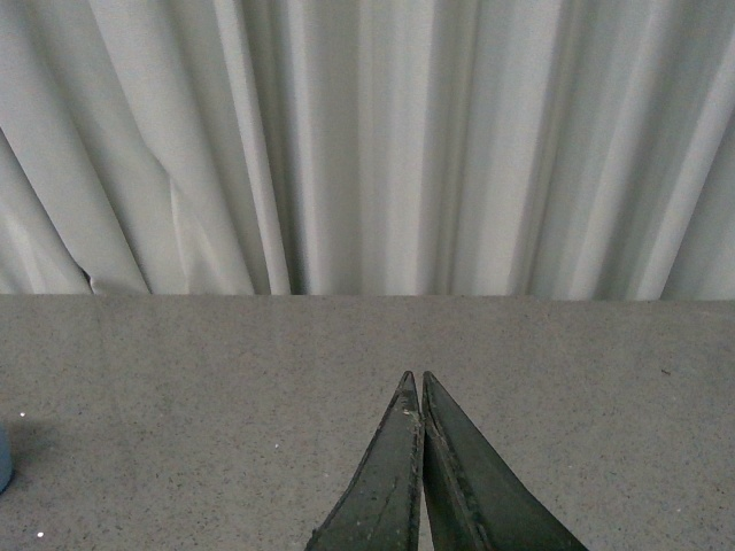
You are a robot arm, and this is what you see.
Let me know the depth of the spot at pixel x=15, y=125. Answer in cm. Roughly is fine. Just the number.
51
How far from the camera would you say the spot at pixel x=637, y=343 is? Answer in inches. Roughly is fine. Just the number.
22
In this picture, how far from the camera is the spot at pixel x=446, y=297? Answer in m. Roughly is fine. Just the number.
0.66
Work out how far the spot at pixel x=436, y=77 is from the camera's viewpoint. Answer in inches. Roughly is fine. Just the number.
20
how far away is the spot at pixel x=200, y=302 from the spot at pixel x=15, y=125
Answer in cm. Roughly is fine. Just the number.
29
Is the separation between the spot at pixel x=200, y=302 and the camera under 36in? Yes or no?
yes
